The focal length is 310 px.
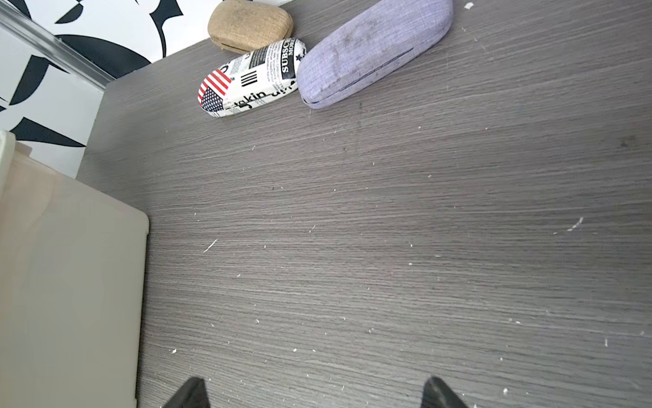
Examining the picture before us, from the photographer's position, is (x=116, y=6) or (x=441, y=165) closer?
(x=441, y=165)

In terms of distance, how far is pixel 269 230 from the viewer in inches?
13.04

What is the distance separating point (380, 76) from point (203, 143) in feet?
0.88

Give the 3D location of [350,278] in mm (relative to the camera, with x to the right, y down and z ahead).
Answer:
(21, 62, 270)

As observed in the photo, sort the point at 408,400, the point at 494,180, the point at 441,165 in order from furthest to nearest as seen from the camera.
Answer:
the point at 441,165 > the point at 494,180 > the point at 408,400

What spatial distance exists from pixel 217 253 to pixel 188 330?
0.282 ft

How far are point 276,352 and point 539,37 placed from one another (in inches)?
13.38

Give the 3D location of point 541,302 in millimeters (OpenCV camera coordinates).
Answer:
(141, 61, 203)

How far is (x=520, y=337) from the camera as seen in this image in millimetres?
202

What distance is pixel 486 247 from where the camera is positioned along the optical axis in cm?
22.9

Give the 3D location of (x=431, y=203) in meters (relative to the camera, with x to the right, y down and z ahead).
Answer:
(0.088, 0.000, 0.258)

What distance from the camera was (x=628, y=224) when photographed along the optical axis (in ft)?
0.64

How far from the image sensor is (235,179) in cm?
38.4

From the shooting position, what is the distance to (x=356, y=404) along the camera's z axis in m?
0.23

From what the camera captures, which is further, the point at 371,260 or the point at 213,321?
the point at 213,321

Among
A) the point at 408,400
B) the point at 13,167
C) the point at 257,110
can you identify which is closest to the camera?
the point at 408,400

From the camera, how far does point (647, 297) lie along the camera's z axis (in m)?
0.18

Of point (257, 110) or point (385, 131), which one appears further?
point (257, 110)

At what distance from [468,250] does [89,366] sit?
1.239 feet

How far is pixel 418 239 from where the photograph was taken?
0.833 ft

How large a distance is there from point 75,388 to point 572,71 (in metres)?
0.51

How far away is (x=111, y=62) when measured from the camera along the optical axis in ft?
2.16

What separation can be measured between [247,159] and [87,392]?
281mm
